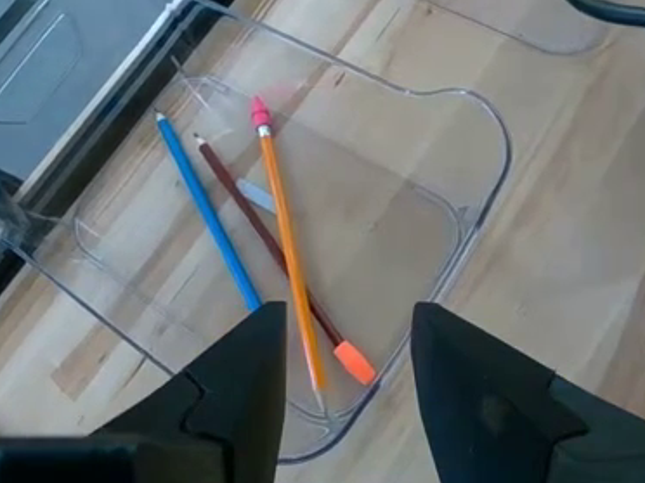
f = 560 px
Gripper pointing at the pencil bin at (394, 151) with under 2 centimeters of offset from its axis? Yes or no?
no
How far do I need to slide sideways to line up with the red eraser at (259, 109) in centimetres?
For the red eraser at (259, 109): 4.2 centimeters left.
After going 20 centimeters forward, am I still short of the red eraser at (259, 109)? Yes or no?
yes
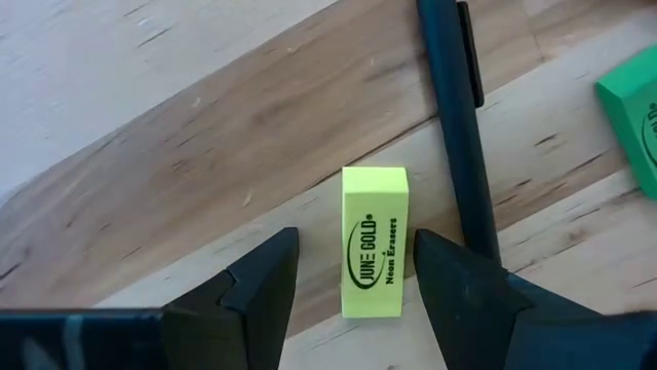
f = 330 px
How far do I need to slide sideways to line up with the green eraser at (626, 87) in centimetres?
For the green eraser at (626, 87): 6.8 centimeters right.
